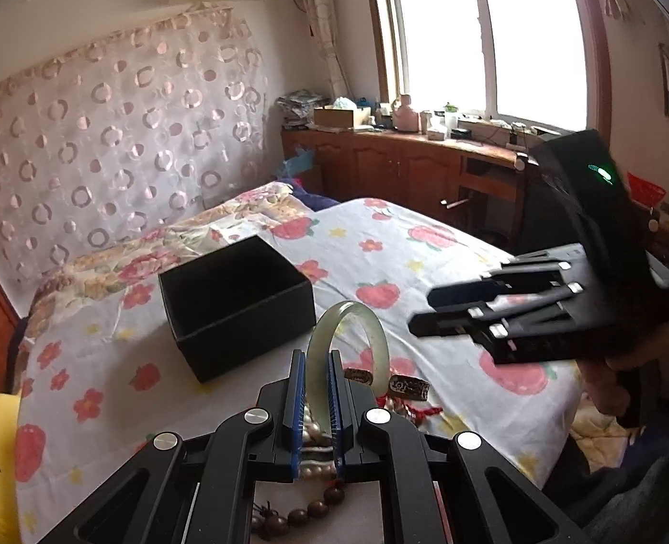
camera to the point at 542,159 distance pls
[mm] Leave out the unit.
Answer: 132
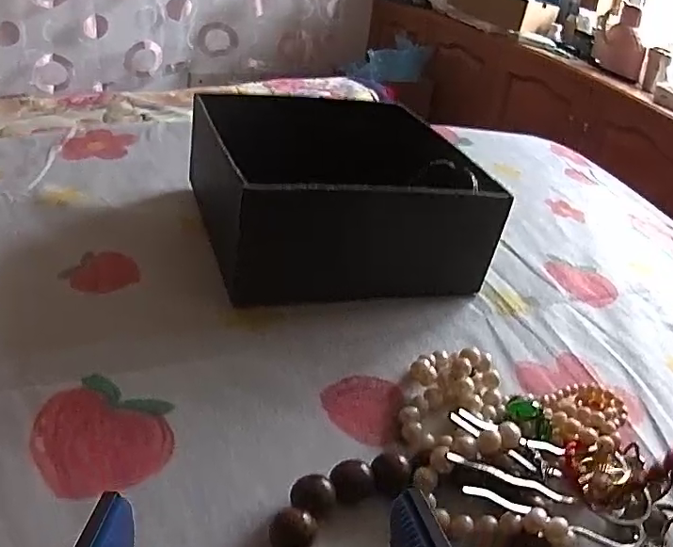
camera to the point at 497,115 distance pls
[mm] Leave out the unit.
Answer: 1806
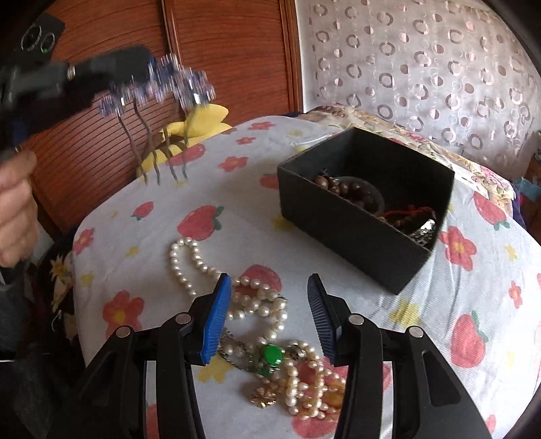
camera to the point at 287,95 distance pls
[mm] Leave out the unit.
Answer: 1093
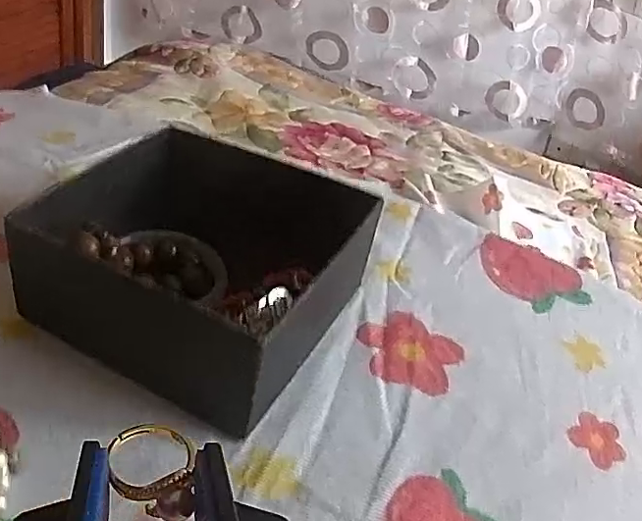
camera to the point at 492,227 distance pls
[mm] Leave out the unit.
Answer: 996
